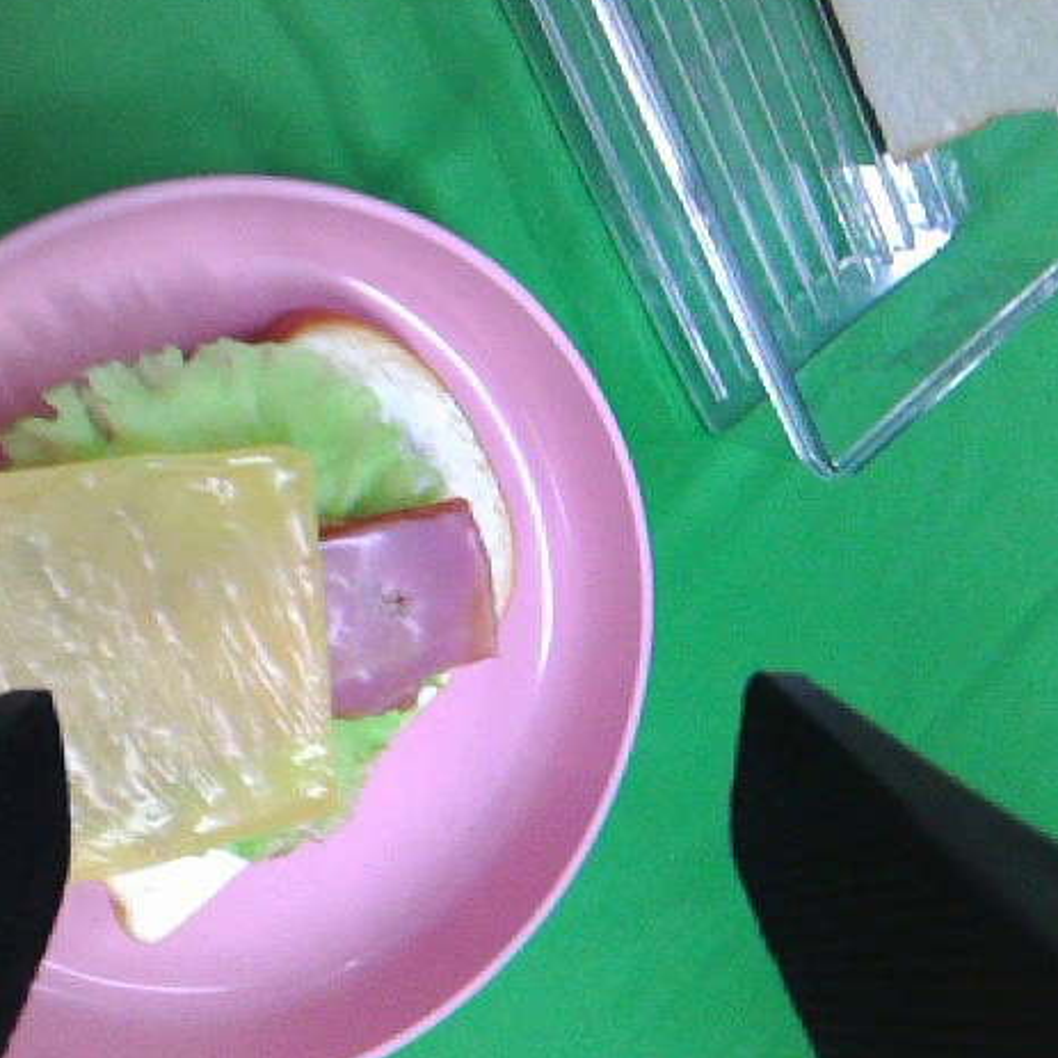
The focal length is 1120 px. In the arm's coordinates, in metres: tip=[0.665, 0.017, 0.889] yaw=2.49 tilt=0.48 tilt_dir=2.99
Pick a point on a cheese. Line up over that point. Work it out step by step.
Cheese: pixel (142, 588)
Going straight down, the gripper lands at: (126, 535)
Error right in the picture ≈ 0.003 m
Error up in the picture ≈ -0.011 m
Picture right, in the arm's axes = (cos(yaw), sin(yaw)) = (cos(2.49), sin(2.49)) = (-0.795, 0.606)
Picture up, in the arm's axes = (-sin(yaw), cos(yaw)) = (-0.606, -0.795)
Move = error right × picture right + error up × picture up = 0.003 × (-0.795, 0.606) + (-0.011) × (-0.606, -0.795) = (0.004, 0.011) m
New position = tip + move = (0.665, 0.017) + (0.004, 0.011) = (0.669, 0.028) m
Length of the move = √(0.004² + 0.011²) = 0.012 m
Lined up before the move (within 0.02 m)? 0.012 < 0.02, so yes
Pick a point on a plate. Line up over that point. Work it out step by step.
Plate: pixel (337, 949)
Going straight down, the gripper lands at: (126, 535)
Error right in the picture ≈ 0.057 m
Error up in the picture ≈ -0.116 m
Picture right, in the arm's axes = (cos(yaw), sin(yaw)) = (cos(2.49), sin(2.49)) = (-0.795, 0.606)
Picture up, in the arm's axes = (-sin(yaw), cos(yaw)) = (-0.606, -0.795)
Move = error right × picture right + error up × picture up = 0.057 × (-0.795, 0.606) + (-0.116) × (-0.606, -0.795) = (0.025, 0.127) m
New position = tip + move = (0.665, 0.017) + (0.025, 0.127) = (0.690, 0.144) m
Length of the move = √(0.025² + 0.127²) = 0.129 m
Lined up before the move (within 0.02 m)? 0.129 ≥ 0.02, so no
